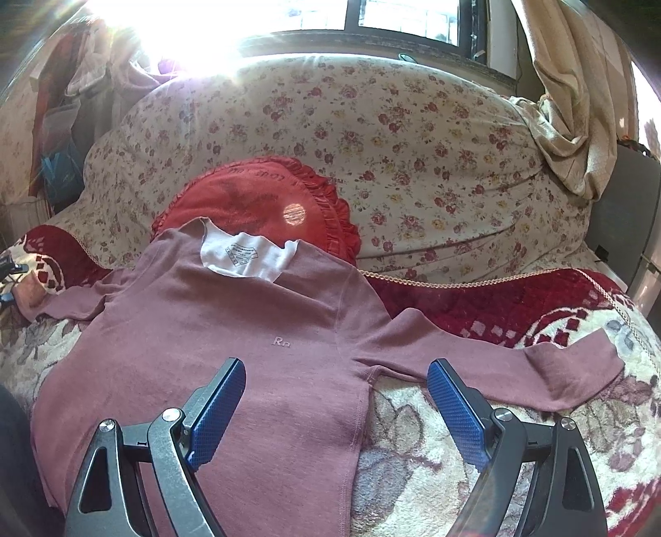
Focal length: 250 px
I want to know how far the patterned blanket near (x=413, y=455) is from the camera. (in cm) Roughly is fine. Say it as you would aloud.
eighteen centimetres
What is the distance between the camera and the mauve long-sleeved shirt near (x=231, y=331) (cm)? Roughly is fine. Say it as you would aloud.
twenty-nine centimetres
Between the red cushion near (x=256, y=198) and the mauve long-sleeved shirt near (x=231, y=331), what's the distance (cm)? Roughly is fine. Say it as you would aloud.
twenty-one centimetres
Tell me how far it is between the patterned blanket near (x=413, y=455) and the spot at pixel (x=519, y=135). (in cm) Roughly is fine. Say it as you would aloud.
sixty-seven centimetres
